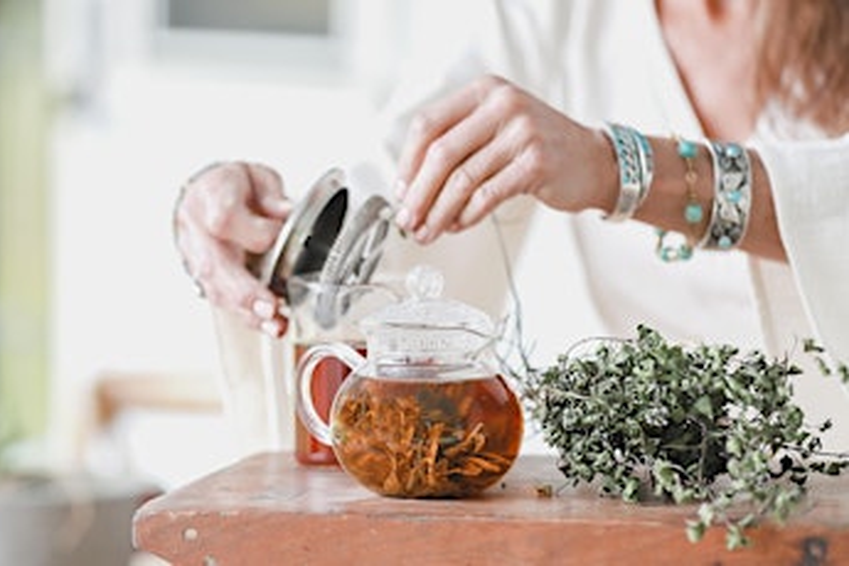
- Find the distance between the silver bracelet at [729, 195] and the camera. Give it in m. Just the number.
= 1.88
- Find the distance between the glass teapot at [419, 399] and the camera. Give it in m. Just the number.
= 1.64
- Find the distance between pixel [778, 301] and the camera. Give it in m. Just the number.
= 2.16
